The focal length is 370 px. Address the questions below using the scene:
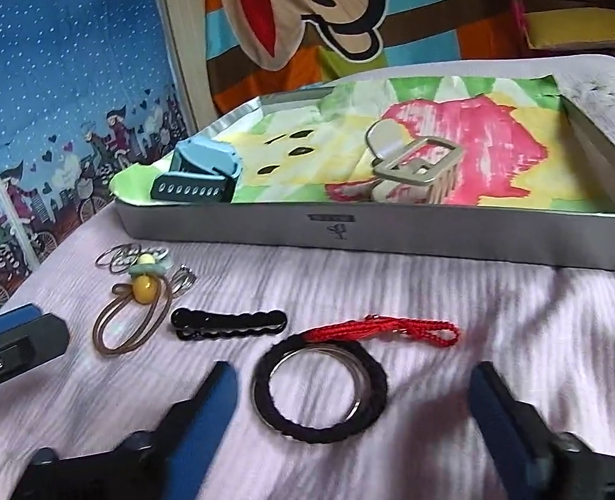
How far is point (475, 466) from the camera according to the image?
91 millimetres

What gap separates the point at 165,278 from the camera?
212 mm

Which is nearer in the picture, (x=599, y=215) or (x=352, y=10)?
(x=599, y=215)

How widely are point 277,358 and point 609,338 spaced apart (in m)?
0.140

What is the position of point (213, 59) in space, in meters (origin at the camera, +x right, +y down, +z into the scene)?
(-0.397, -0.771, 1.319)

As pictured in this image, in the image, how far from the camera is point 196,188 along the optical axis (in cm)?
22.0

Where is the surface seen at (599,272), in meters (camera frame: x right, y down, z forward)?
(0.138, 0.009, 0.134)

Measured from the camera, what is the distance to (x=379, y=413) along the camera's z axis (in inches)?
4.84

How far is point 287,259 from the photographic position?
20.0cm

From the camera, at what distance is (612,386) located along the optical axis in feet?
0.297

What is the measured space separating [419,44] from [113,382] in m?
1.469

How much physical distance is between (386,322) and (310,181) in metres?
0.144

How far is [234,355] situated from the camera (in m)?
0.159

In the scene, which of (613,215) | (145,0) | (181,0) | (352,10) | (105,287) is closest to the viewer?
(613,215)

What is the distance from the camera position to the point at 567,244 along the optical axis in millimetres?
138

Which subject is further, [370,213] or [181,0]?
[181,0]

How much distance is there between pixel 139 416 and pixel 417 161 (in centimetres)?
19.4

